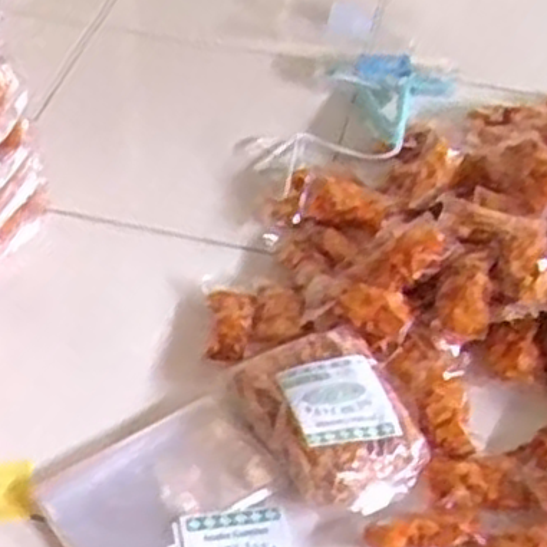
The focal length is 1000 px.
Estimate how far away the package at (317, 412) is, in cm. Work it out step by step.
Edge pixels: (280, 345), (383, 508)
True span: about 18.4 cm
Span in the image = sqrt((383 - 280)^2 + (508 - 345)^2) = 193 px
Depth = focal length * true span / span in the image = 1000 * 18.4 / 193 = 95.3 cm
